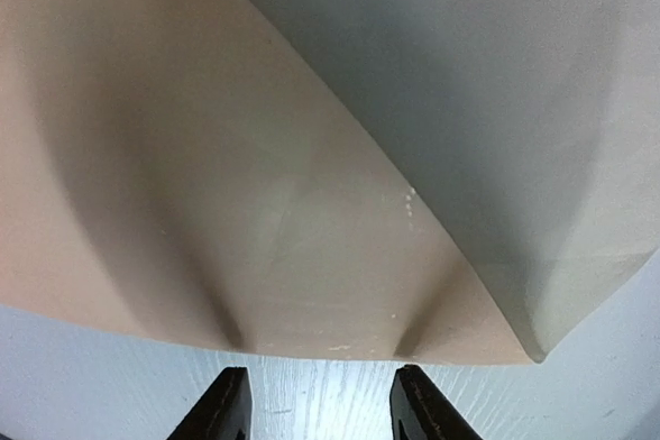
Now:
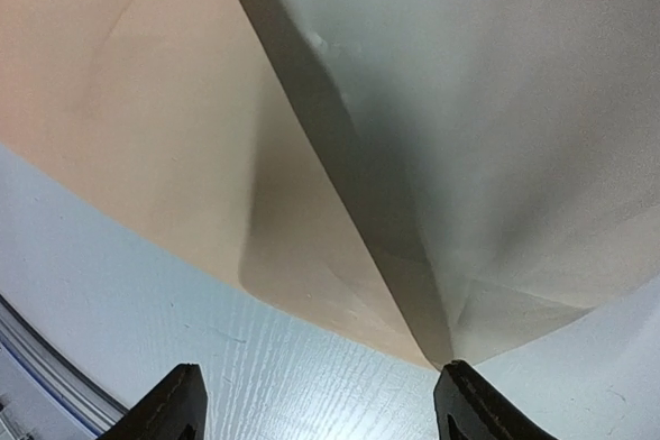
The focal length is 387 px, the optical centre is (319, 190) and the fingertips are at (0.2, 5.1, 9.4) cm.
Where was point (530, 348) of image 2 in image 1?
[605, 306]
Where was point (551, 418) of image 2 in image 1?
[625, 356]
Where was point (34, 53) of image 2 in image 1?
out of view
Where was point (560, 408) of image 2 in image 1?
[633, 345]
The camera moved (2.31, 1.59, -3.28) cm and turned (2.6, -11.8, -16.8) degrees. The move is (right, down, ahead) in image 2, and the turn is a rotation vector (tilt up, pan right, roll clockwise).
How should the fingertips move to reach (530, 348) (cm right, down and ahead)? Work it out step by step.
In image 1: (605, 306)
Lens distortion: too large to triangulate
Depth by eye ≈ 10.7 cm
Right of the camera ≈ 6.9 cm
Down from the camera ≈ 5.2 cm
Offset = (right, down, depth) - fingertips = (6.9, 5.2, 10.7) - (0.2, 5.1, 9.4) = (6.7, 0.1, 1.3) cm
Between the fingers? no
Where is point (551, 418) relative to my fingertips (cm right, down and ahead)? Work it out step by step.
In image 1: (625, 356)
Lens distortion: too large to triangulate
Depth by eye ≈ 11.2 cm
Right of the camera ≈ 8.9 cm
Down from the camera ≈ 8.7 cm
Offset = (right, down, depth) - fingertips = (8.9, 8.7, 11.2) - (0.2, 5.1, 9.4) = (8.7, 3.6, 1.8) cm
Between the fingers? no
